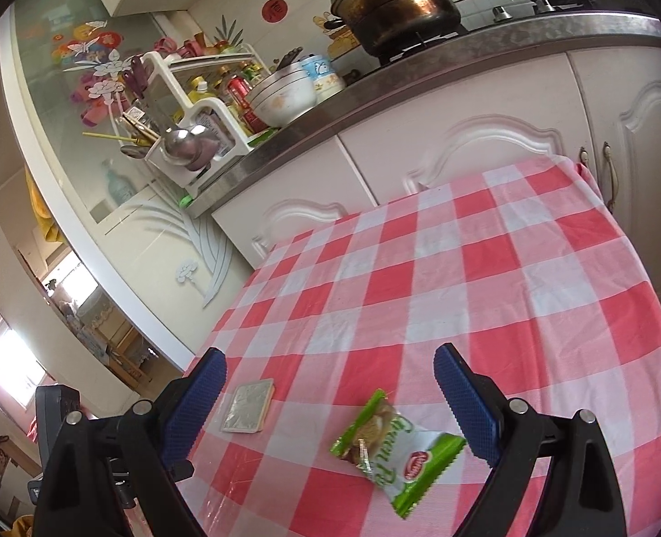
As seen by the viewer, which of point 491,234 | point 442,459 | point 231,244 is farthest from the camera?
point 231,244

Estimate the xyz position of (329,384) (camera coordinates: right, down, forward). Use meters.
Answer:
(-0.001, 0.103, 0.230)

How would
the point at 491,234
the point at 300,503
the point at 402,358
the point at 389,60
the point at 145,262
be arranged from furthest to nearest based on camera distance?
the point at 145,262 > the point at 389,60 > the point at 491,234 > the point at 402,358 > the point at 300,503

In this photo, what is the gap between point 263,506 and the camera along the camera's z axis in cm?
15.3

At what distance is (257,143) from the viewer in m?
0.479

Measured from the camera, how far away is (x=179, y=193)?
661 millimetres

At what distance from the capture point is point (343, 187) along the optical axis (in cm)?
48.1

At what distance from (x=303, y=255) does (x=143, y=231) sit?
439 millimetres

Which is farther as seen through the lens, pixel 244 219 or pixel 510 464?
pixel 244 219

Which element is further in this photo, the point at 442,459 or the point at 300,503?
the point at 300,503

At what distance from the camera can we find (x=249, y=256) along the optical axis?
70.6 cm

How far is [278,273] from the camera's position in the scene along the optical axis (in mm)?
486

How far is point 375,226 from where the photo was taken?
1.360 feet

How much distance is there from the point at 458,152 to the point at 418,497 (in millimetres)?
425

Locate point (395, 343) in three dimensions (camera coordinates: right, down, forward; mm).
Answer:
(56, 63, 225)

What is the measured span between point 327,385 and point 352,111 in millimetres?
364

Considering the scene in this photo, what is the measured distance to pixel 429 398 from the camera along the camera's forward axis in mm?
168

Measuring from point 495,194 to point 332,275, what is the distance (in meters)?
0.244

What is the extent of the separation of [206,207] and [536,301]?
65.8cm

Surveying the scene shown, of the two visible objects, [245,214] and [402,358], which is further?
[245,214]

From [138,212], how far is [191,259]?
0.643 feet

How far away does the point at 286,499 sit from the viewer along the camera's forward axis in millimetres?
152

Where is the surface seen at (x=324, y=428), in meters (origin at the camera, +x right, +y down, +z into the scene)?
(-0.004, 0.127, 0.194)
